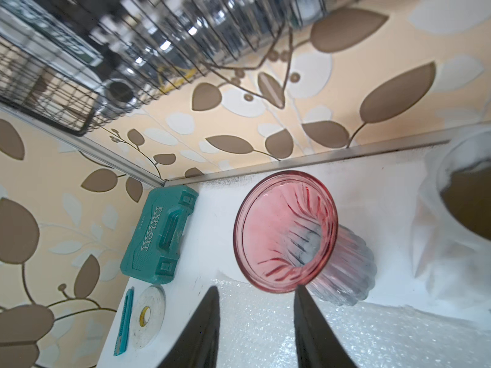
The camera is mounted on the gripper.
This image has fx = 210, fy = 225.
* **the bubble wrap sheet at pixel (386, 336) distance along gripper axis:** 0.093 metres.
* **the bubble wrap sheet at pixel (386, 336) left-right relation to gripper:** Right.
